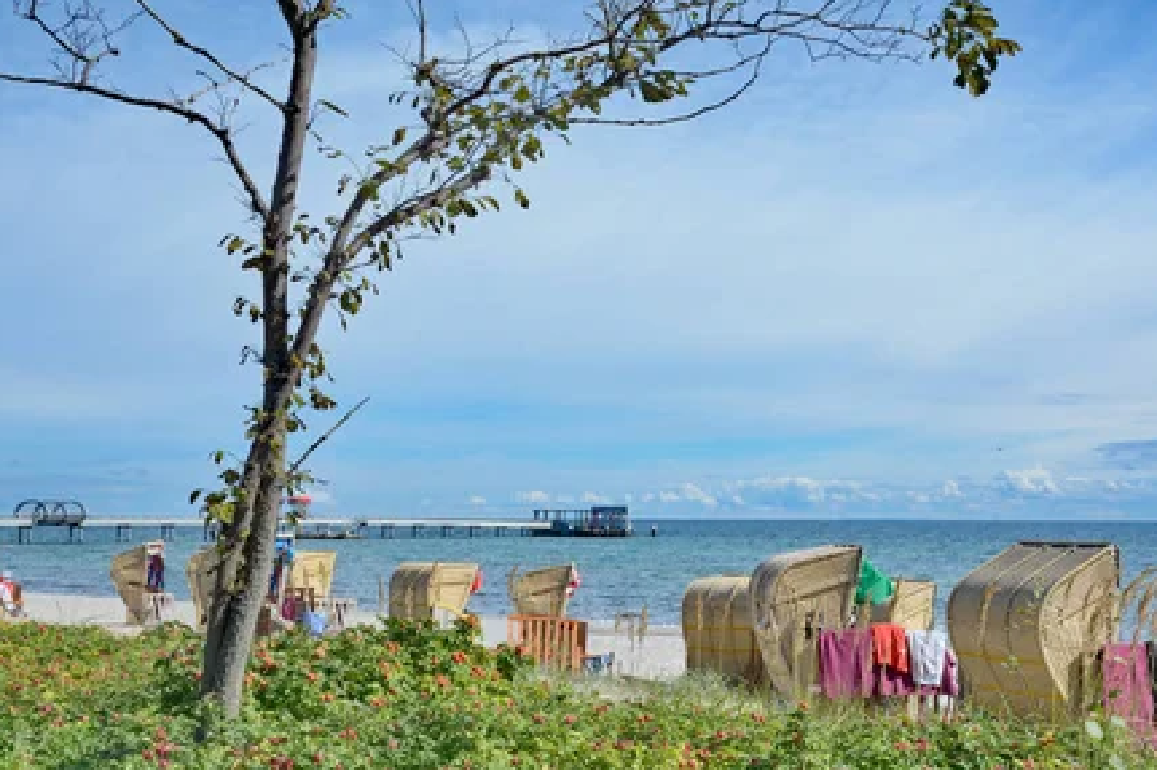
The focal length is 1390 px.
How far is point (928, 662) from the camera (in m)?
9.523
